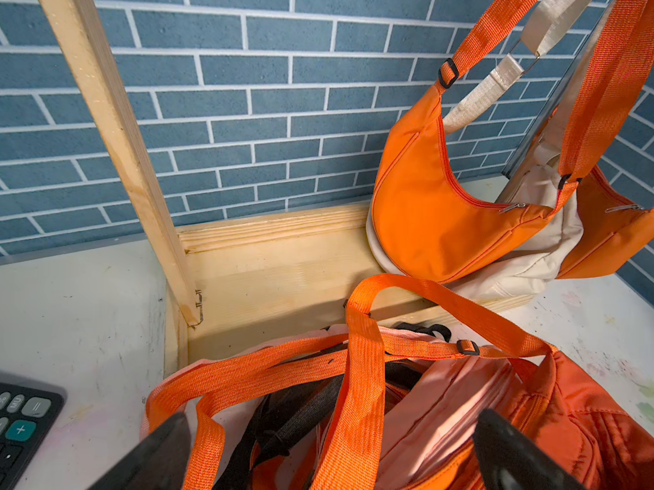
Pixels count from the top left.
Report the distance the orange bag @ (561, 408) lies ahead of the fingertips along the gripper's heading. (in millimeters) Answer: about 94 mm
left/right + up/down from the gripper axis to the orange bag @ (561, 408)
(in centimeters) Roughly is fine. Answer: right by 19 cm, down by 13 cm
